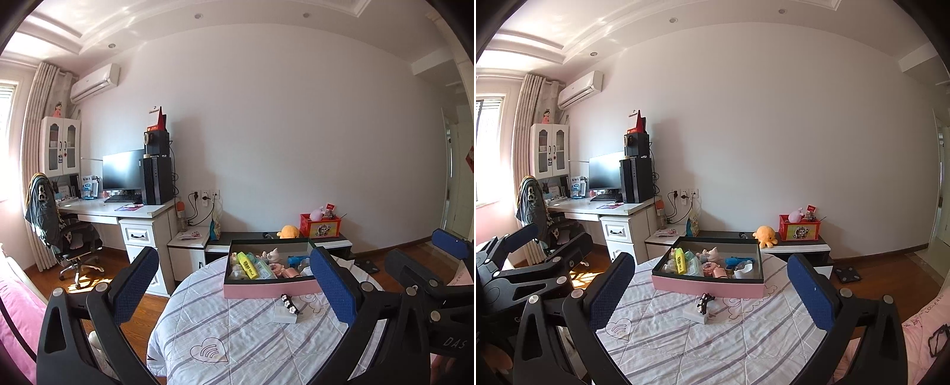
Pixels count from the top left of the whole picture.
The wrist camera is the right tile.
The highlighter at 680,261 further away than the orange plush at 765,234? No.
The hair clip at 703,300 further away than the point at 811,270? Yes.
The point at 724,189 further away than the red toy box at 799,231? Yes.
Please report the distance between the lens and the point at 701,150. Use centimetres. 155.0 centimetres.
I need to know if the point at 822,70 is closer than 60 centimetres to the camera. No.
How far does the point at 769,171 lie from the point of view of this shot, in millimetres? 1476 millimetres.
